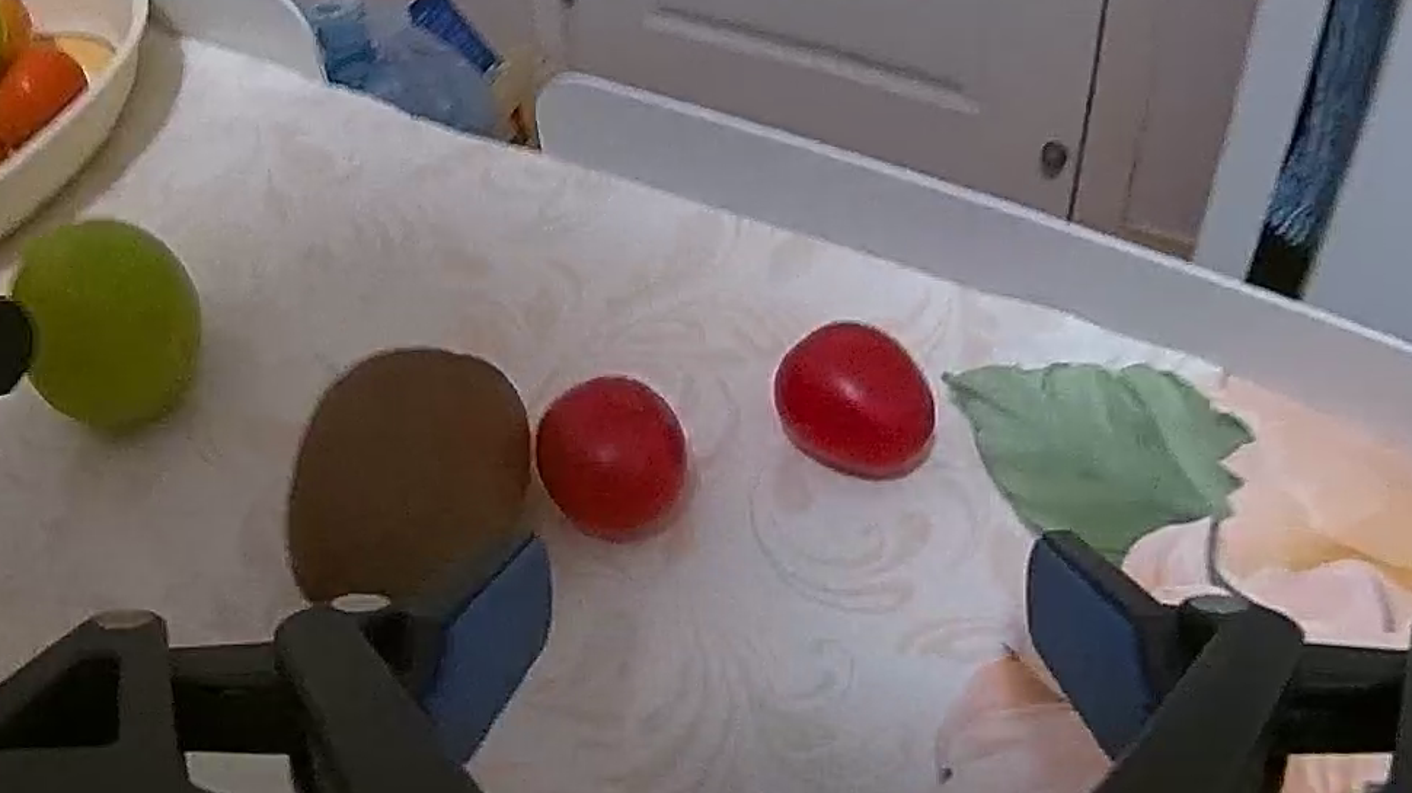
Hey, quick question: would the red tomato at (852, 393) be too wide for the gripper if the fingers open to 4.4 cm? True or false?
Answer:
False.
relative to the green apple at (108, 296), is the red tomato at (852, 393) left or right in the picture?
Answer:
Right.
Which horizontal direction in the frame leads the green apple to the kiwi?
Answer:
Right.
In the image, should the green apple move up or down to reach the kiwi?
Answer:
Down.
